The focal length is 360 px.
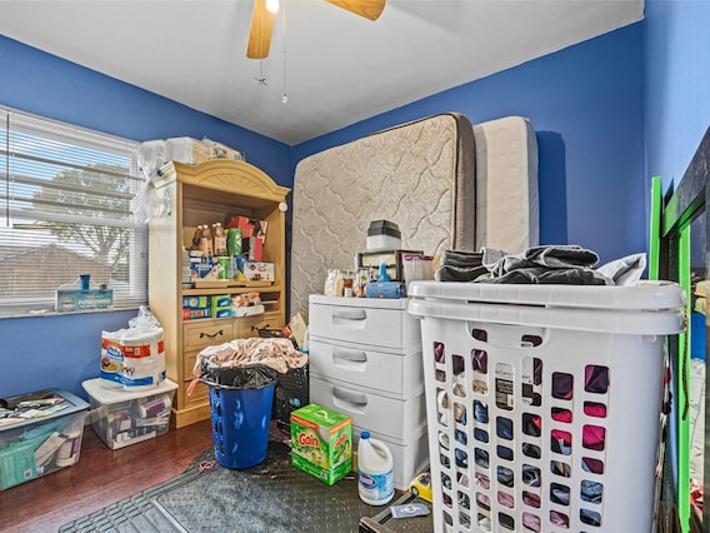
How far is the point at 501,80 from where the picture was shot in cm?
242

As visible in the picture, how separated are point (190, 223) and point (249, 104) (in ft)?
3.50

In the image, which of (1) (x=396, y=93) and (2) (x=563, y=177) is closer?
(2) (x=563, y=177)

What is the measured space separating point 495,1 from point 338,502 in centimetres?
248

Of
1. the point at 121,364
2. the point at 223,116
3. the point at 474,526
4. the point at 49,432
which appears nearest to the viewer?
the point at 474,526

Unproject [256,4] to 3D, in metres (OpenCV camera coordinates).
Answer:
(-0.44, -1.17, 1.62)

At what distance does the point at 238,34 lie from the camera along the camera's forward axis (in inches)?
82.7

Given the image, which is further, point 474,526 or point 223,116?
point 223,116

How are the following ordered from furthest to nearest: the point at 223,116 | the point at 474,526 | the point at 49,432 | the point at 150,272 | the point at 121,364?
the point at 223,116, the point at 150,272, the point at 121,364, the point at 49,432, the point at 474,526

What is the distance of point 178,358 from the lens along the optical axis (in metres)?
2.36

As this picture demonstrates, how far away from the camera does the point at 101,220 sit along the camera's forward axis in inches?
97.6

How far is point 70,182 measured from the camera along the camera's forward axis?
2352mm

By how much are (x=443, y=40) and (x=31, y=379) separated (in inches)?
124

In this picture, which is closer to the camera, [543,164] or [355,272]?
[355,272]

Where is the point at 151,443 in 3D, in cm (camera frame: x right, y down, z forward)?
(-117, 102, 210)

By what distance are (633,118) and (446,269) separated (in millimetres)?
1955

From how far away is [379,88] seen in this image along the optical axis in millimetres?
2675

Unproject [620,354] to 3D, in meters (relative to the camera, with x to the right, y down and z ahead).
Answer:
(0.37, 0.12, 0.50)

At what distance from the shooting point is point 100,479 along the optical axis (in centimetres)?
172

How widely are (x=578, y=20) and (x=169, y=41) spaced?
2.33m

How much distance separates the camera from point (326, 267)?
2.77m

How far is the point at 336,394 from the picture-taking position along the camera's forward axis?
5.70 ft

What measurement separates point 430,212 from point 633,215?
1.10 metres
